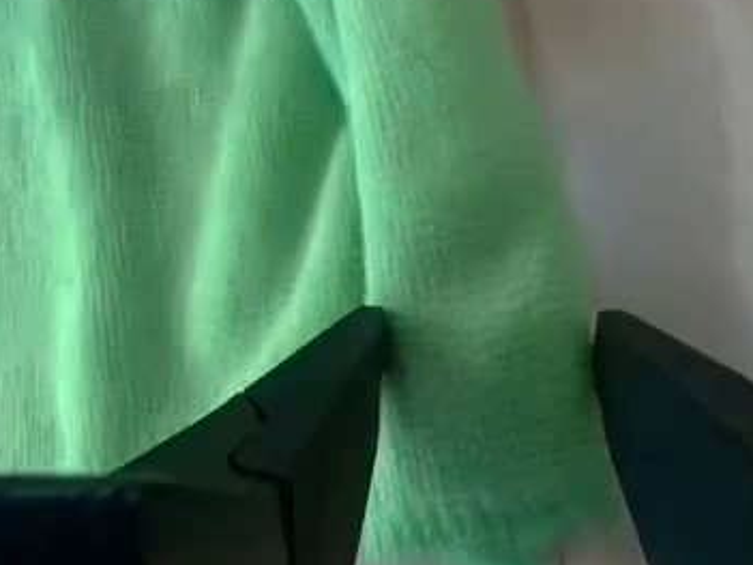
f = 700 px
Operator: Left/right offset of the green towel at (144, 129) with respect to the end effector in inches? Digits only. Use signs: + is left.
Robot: 2.7
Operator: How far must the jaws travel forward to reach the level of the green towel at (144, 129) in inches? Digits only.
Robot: 1.6
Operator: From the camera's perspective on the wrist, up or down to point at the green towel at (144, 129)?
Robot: up
